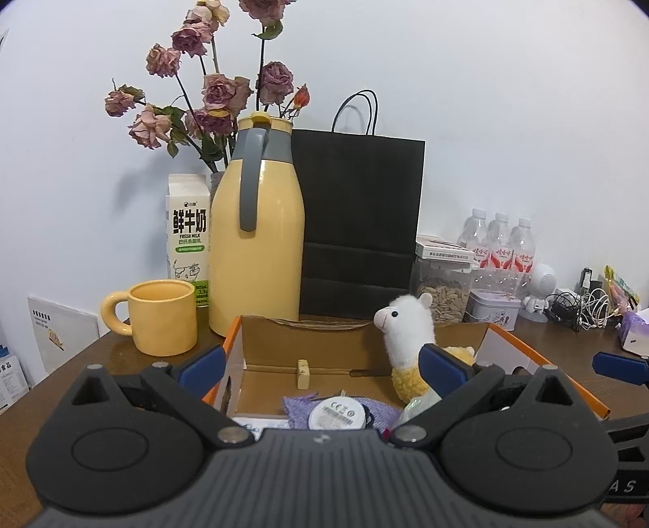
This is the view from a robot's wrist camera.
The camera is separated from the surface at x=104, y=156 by 0.607 m.
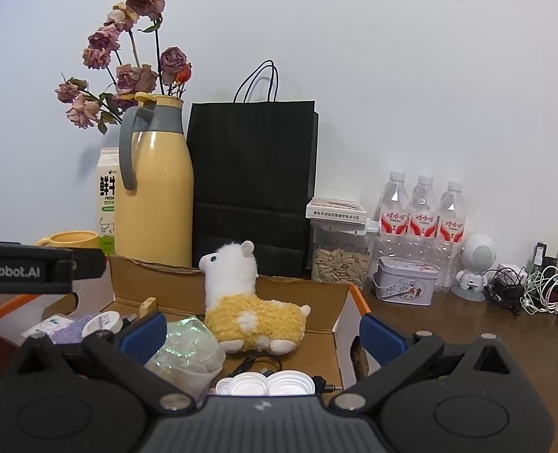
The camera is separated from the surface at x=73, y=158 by 0.754 m.
